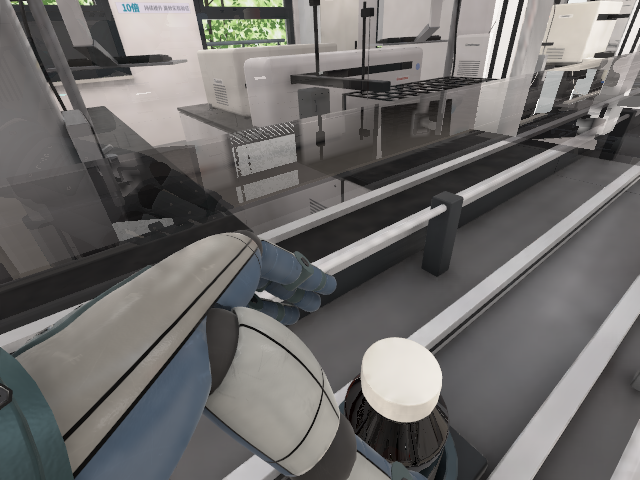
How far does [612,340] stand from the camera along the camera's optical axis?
32.3cm

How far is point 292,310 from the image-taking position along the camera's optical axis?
0.207 meters

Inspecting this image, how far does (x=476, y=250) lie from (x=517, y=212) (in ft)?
0.595

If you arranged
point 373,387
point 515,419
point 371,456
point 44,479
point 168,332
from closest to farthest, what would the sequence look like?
point 44,479, point 168,332, point 371,456, point 373,387, point 515,419

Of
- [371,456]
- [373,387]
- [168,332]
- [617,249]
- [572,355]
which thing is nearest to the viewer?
[168,332]

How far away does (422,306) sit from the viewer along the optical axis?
0.420 m

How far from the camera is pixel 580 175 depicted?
0.765 m

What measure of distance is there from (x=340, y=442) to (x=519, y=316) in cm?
39.6

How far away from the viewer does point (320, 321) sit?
406 millimetres

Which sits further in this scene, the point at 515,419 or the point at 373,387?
the point at 515,419

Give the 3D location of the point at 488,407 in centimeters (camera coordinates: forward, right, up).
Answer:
(30.3, 16.2, -16.1)

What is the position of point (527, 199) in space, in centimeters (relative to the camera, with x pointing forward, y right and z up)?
(67.0, 44.0, 8.6)

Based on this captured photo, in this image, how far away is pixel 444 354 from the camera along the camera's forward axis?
356 millimetres

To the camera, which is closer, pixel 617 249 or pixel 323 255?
pixel 323 255

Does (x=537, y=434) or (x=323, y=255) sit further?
(x=323, y=255)

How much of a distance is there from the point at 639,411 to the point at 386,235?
0.283m

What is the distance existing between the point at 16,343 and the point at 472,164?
31.96 inches

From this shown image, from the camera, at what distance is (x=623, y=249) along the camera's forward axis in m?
0.506

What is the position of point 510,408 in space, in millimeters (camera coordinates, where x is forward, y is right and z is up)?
(301, 182, -161)

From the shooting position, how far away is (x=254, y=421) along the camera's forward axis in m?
0.076

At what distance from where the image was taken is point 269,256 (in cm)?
13.9

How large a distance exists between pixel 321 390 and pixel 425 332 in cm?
28.7

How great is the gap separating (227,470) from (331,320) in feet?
0.625
